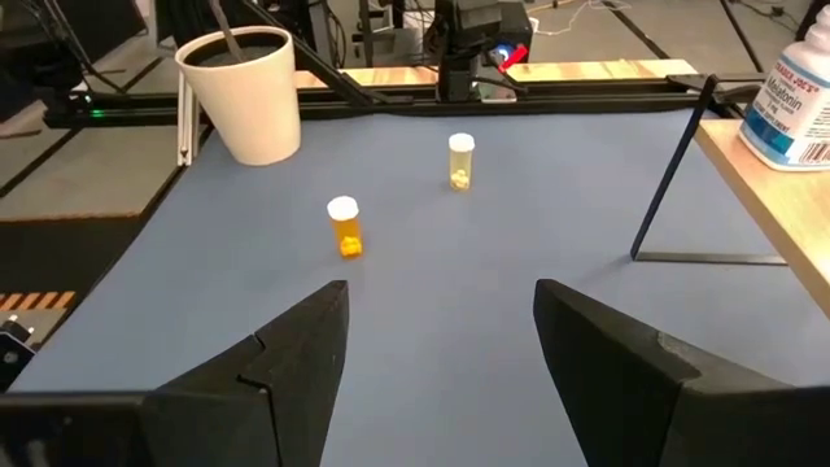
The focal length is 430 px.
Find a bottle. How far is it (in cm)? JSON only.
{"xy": [785, 127], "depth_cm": 24.0}
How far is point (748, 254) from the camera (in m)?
0.40
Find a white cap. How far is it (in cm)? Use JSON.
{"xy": [341, 206], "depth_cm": 38.8}
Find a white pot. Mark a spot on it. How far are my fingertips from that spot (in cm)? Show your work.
Where the fingertips would meet: pixel (454, 306), depth ≈ 10.9 cm
White pot: pixel (247, 91), depth ≈ 47.5 cm
Ahead = object depth - fingertip depth = 47.5 - 10.9 = 36.6 cm
Right of the fingertips ≈ -19.7 cm
Down from the fingertips ≈ -17.9 cm
Straight-line distance = √(ahead² + right² + down²) = √(36.6² + (-19.7)² + (-17.9)²) = 45.3 cm
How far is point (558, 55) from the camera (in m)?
2.86
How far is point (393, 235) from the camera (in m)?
0.45
